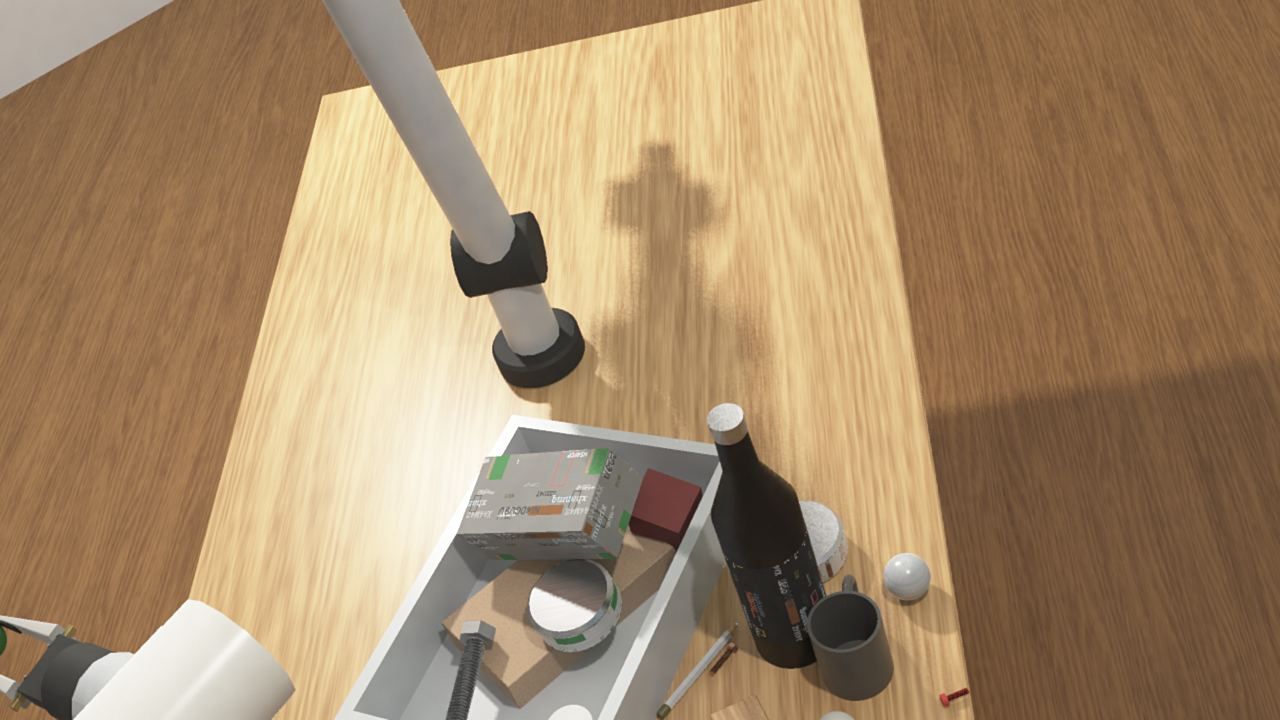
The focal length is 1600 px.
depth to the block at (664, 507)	1.53 meters
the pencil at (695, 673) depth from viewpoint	1.47 meters
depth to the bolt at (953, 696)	1.39 meters
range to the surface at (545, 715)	1.49 meters
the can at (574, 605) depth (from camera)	1.47 meters
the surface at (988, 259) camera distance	2.87 meters
